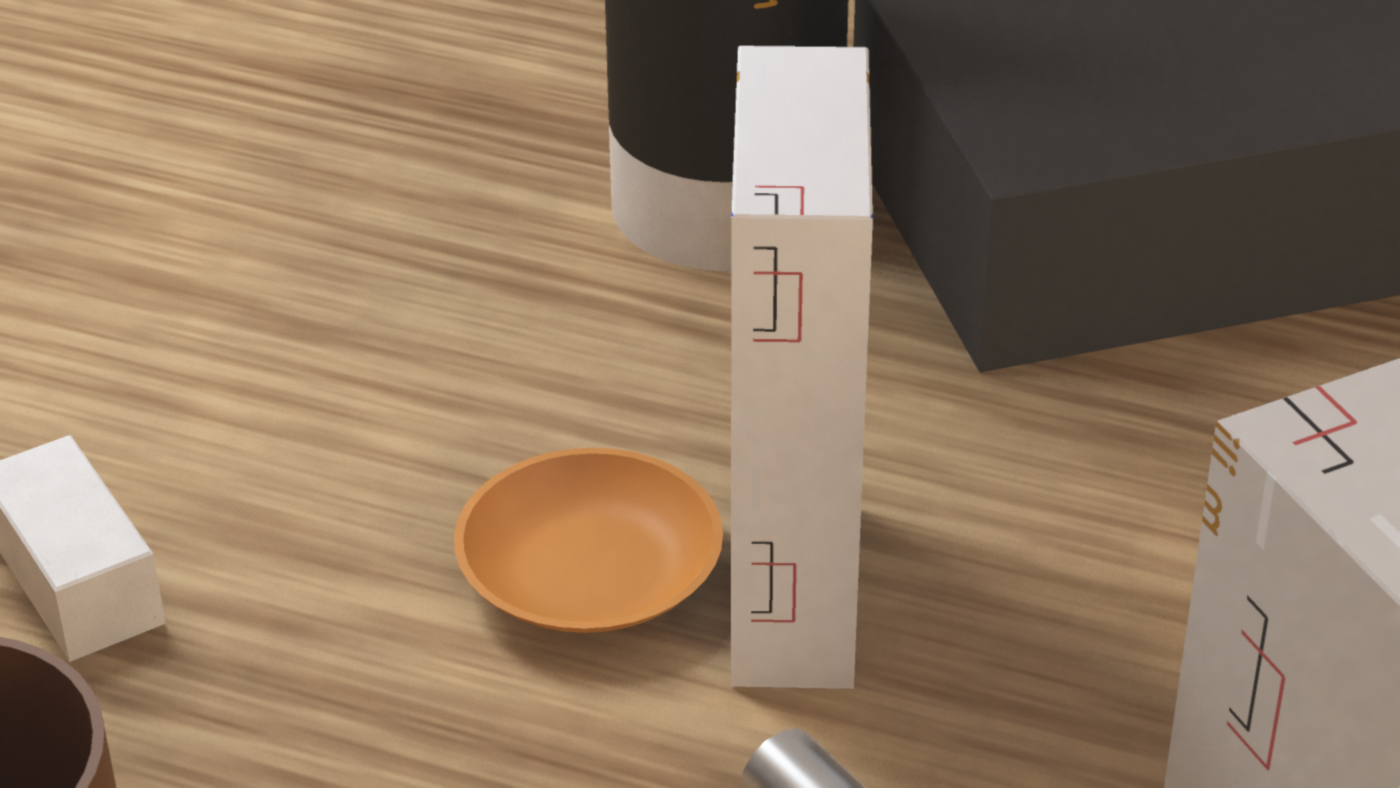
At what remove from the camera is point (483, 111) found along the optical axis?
1.13m

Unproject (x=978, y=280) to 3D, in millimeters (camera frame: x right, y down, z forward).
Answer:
(96, -39, 978)

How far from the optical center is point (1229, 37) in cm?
102.5

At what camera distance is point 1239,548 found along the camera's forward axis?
2.312 feet

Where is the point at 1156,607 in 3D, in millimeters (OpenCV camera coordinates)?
(146, 68, 904)

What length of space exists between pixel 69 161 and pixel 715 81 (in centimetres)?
27.5

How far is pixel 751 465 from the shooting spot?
2.687 feet

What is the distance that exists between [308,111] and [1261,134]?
15.05 inches

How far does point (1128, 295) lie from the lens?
0.99 meters

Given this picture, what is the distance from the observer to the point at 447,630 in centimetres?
89.8

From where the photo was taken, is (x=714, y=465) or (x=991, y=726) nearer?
(x=991, y=726)

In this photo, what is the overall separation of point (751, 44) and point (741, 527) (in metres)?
0.22

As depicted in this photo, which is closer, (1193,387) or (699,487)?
(699,487)

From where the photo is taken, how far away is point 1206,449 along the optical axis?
0.96 metres

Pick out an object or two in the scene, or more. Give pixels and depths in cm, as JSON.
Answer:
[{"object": "bowl", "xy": [588, 539], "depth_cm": 92.5}, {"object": "box", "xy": [798, 362], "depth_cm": 79.4}]

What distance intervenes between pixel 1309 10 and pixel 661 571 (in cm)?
33.4

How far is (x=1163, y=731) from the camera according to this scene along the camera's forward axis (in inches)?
33.92

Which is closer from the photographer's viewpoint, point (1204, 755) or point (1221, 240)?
point (1204, 755)
